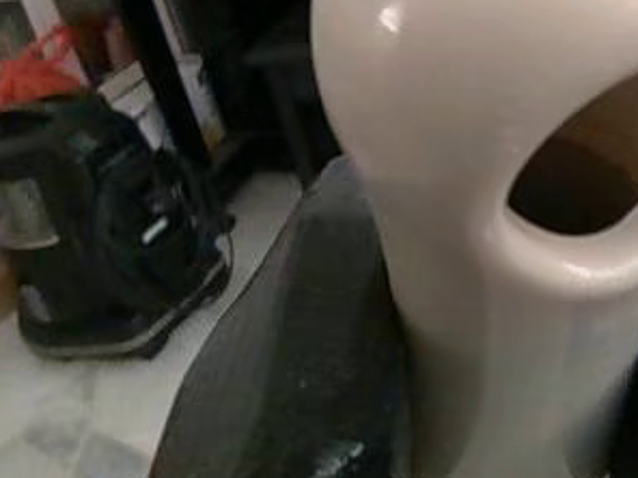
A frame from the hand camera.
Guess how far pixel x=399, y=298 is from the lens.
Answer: About 0.066 m
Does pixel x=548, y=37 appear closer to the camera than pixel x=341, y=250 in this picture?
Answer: Yep
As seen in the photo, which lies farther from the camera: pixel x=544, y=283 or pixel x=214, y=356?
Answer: Pixel x=214, y=356
